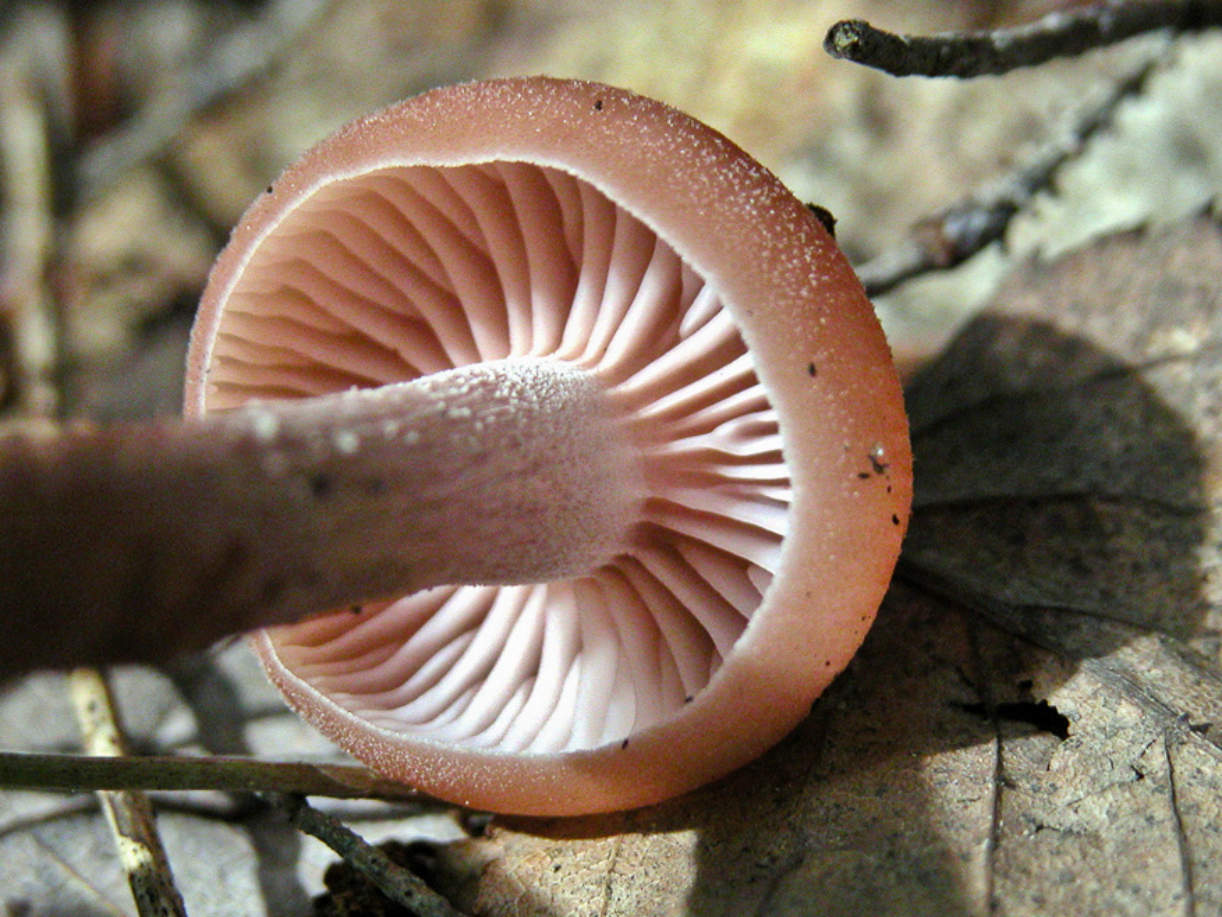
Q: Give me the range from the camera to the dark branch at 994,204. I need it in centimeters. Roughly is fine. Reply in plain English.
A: From the viewpoint of this photo, the dark branch at 994,204 is 12 cm away.
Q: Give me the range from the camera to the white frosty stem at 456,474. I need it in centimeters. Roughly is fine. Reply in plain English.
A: From the viewpoint of this photo, the white frosty stem at 456,474 is 9 cm away.
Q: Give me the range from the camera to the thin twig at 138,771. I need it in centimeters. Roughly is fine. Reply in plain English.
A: From the viewpoint of this photo, the thin twig at 138,771 is 9 cm away.
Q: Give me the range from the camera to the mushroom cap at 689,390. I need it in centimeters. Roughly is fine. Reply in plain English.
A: From the viewpoint of this photo, the mushroom cap at 689,390 is 9 cm away.
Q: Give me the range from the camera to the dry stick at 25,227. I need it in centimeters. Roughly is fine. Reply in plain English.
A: From the viewpoint of this photo, the dry stick at 25,227 is 16 cm away.
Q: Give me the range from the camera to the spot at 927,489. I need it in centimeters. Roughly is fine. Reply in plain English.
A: From the viewpoint of this photo, the spot at 927,489 is 11 cm away.
